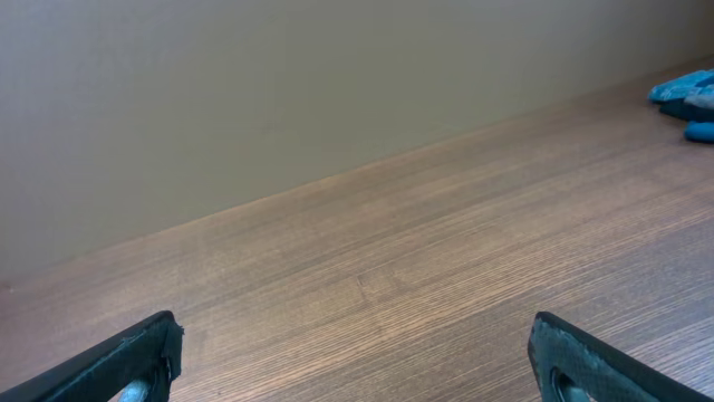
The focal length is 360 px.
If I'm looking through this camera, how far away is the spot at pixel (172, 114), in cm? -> 52.2 cm, roughly.
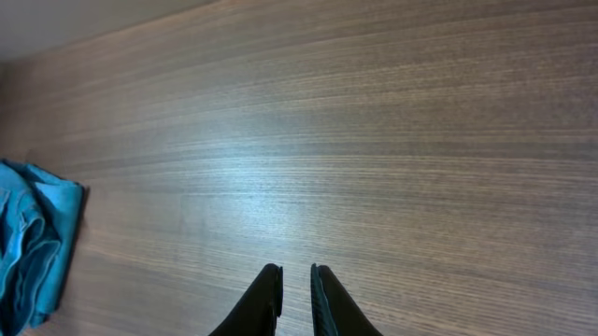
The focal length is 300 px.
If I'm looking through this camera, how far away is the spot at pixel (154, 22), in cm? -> 48.9 cm, roughly.
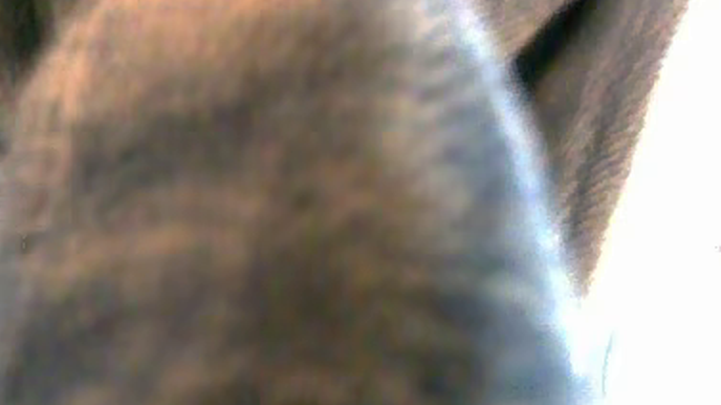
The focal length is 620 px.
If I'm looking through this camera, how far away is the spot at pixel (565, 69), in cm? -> 13.1 cm, roughly.
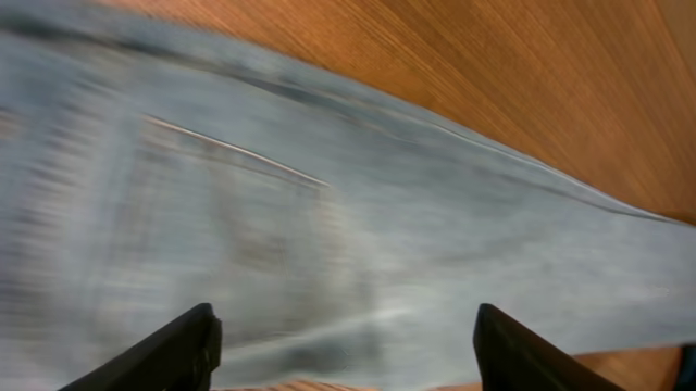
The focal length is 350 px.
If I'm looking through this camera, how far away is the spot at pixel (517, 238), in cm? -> 36.7 cm, roughly.
